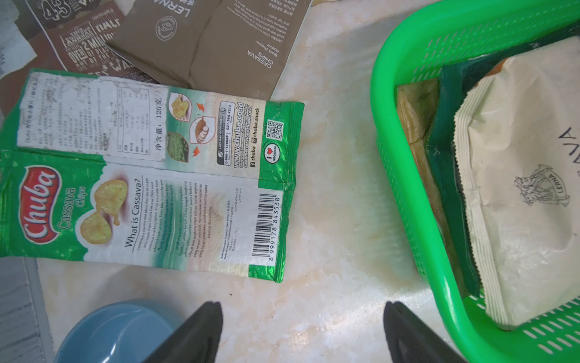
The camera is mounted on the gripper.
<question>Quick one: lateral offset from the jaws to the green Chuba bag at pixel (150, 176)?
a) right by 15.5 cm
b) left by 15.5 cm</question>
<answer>b</answer>
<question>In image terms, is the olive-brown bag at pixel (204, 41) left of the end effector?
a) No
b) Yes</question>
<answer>b</answer>
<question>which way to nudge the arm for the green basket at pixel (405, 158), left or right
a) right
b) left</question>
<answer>a</answer>
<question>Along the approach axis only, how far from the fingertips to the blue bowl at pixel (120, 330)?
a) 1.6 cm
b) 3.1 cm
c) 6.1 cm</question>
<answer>c</answer>
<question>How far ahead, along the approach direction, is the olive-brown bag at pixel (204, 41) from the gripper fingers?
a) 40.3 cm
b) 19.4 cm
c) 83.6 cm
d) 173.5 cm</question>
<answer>b</answer>
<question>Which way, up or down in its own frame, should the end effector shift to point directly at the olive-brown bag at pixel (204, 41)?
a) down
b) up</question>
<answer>b</answer>
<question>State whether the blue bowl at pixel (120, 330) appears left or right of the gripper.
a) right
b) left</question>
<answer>b</answer>
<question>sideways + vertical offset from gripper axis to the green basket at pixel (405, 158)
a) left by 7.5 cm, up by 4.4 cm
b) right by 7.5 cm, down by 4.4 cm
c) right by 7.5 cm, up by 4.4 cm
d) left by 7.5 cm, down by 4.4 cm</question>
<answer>c</answer>
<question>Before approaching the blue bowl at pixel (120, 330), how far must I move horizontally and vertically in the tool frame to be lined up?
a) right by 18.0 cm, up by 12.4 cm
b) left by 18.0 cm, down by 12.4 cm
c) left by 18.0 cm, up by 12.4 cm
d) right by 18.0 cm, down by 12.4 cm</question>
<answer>b</answer>
